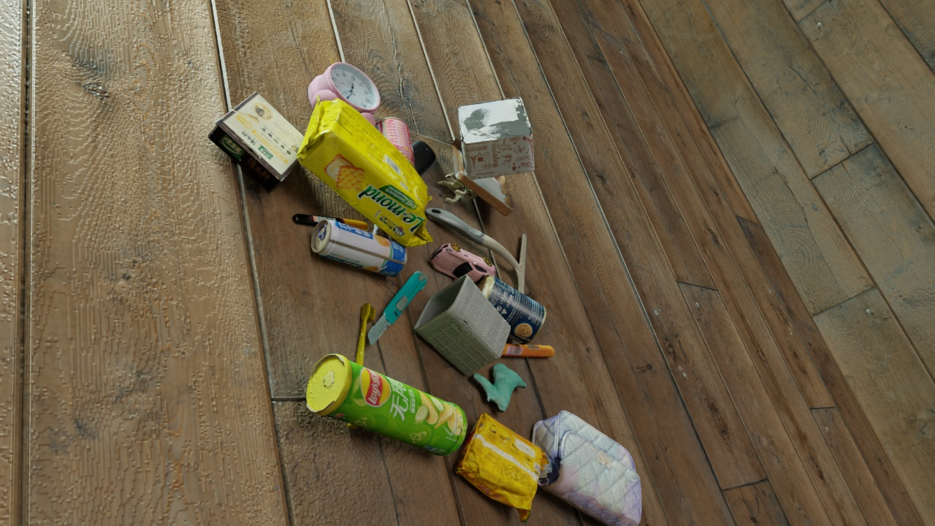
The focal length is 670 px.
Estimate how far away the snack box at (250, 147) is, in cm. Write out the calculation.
Opposite edges: (227, 112), (292, 170)
Real span ≈ 12.1 cm
Span in pixels = √((292 − 227)² + (170 − 112)²) = 87 px
Distance = focal length × real span / span in pixels = 670 × 12.1 / 87 = 93.2 cm
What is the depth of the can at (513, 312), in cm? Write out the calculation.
Opposite edges: (477, 285), (542, 326)
Real span ≈ 12.7 cm
Span in pixels = √((542 − 477)² + (326 − 285)²) = 77 px
Distance = focal length × real span / span in pixels = 670 × 12.7 / 77 = 110.5 cm
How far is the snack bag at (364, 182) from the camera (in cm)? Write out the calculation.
Opposite edges: (304, 134), (431, 239)
Real span ≈ 24.9 cm
Span in pixels = √((431 − 304)² + (239 − 134)²) = 165 px
Distance = focal length × real span / span in pixels = 670 × 24.9 / 165 = 101.1 cm
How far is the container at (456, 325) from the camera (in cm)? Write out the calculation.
Opposite edges: (432, 295), (491, 364)
Real span ≈ 13.7 cm
Span in pixels = √((491 − 432)² + (364 − 295)²) = 91 px
Distance = focal length × real span / span in pixels = 670 × 13.7 / 91 = 100.9 cm
